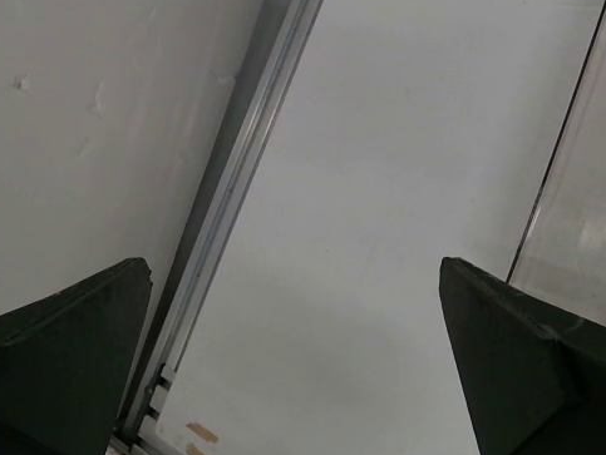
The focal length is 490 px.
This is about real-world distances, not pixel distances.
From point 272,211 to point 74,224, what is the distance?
6.21 inches

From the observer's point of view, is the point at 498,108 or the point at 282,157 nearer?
the point at 498,108

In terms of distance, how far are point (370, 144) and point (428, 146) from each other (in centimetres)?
4.5

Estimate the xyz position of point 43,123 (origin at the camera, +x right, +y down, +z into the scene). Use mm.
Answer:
(-179, -72, 336)

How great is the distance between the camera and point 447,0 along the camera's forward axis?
0.375 m

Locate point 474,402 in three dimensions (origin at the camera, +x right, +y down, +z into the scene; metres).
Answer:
(0.041, 0.042, 0.117)

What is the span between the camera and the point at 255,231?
41.8 centimetres

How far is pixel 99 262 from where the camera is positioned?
16.75 inches

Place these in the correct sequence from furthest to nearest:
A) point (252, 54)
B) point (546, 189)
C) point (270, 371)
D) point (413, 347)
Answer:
point (252, 54) > point (270, 371) > point (413, 347) > point (546, 189)

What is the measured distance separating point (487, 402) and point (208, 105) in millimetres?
426

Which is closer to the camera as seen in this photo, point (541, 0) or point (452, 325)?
point (452, 325)

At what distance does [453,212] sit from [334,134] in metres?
0.115

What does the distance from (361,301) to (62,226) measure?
237 mm

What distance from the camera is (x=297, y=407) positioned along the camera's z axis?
0.381 m

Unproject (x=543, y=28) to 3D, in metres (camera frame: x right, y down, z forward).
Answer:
(0.173, -0.143, 0.342)

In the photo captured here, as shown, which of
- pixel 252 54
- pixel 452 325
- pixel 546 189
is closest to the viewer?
pixel 452 325

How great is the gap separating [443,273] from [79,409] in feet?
0.326

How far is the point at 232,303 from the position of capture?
1.369ft

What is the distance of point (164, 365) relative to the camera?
0.453 metres

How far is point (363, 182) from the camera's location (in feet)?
1.257

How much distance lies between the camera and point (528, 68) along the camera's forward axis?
343 millimetres

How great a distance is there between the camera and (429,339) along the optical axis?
347 mm
